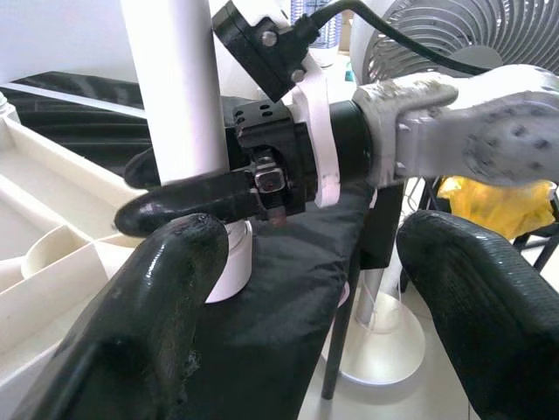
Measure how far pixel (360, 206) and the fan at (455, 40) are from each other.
About 7.9 inches apart.
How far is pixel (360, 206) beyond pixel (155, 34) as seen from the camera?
Roughly 7.2 inches.
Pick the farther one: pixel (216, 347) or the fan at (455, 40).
It would be the fan at (455, 40).
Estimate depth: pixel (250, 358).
Looks like 8.3 inches.
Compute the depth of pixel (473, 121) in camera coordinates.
Depth: 6.5 inches.
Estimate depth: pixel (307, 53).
I'd estimate 6.2 inches.
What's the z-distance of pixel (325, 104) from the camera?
Estimated at 6.7 inches.
